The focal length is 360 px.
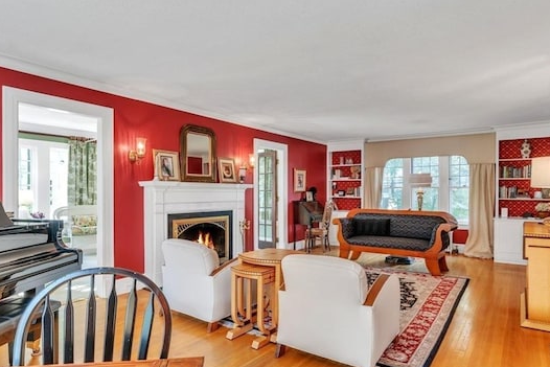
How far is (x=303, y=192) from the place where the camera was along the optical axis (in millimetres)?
7759

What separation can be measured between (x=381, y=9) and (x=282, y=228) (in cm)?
525

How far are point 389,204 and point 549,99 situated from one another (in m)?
3.71

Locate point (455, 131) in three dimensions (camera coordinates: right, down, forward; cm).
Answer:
(339, -98, 687)

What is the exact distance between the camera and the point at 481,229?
6614mm

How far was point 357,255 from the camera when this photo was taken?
6377 mm

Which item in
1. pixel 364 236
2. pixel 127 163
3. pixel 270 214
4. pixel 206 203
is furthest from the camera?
pixel 270 214

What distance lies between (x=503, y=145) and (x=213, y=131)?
517cm

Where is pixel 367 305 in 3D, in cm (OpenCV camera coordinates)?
(59, 78, 227)

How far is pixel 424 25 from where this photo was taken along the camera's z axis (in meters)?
2.62

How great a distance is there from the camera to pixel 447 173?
7.27m

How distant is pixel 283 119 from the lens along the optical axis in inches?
234

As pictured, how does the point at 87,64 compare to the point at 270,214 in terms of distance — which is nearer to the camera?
the point at 87,64

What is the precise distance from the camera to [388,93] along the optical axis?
4.37 m

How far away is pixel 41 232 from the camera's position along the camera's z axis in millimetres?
2501

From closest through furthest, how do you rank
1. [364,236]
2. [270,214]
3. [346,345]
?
[346,345] → [364,236] → [270,214]

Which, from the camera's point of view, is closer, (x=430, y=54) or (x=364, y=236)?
(x=430, y=54)

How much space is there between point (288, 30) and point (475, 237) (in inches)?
226

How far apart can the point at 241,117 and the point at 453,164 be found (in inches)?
172

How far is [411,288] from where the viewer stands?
454 centimetres

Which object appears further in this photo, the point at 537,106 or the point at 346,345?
the point at 537,106

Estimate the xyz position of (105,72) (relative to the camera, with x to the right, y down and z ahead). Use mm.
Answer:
(-1689, -1098, 3631)

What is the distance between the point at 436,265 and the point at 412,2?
3.96 metres
